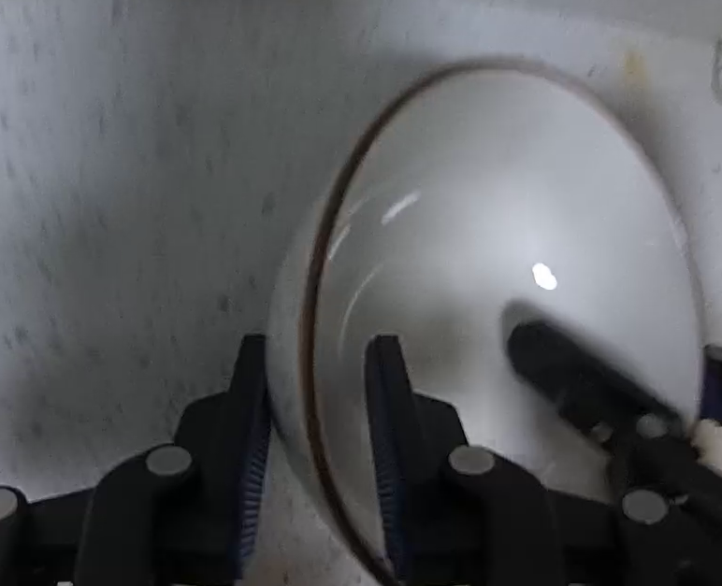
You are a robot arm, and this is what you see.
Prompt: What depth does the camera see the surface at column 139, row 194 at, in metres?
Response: roughly 0.109 metres

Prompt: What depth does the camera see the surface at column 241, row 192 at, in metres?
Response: roughly 0.121 metres

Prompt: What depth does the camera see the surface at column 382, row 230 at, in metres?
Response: roughly 0.131 metres

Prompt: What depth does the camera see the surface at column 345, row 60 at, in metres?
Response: roughly 0.141 metres

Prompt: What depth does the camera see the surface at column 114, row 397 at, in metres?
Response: roughly 0.102 metres

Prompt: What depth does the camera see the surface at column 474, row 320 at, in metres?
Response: roughly 0.143 metres

